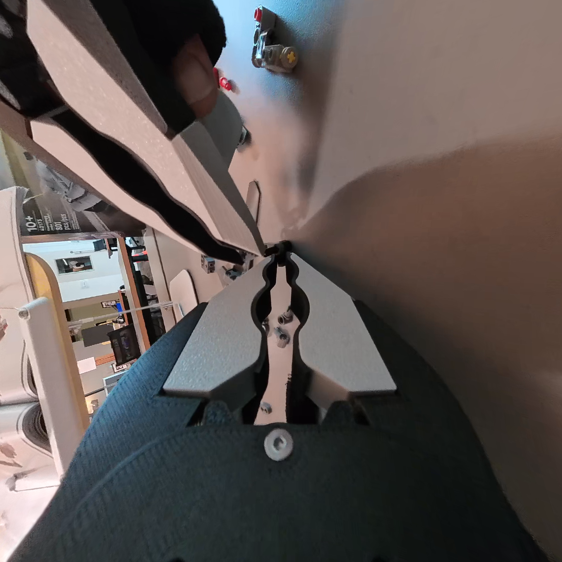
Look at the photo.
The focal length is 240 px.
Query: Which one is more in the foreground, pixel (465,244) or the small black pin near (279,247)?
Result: It looks like pixel (465,244) is nearer.
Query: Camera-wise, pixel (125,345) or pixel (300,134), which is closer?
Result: It looks like pixel (300,134) is nearer.
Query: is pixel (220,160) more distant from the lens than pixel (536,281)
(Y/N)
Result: Y.
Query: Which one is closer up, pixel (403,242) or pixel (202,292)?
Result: Pixel (403,242) is closer.
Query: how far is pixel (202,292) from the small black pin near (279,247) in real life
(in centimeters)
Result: About 20.9 centimetres apart.
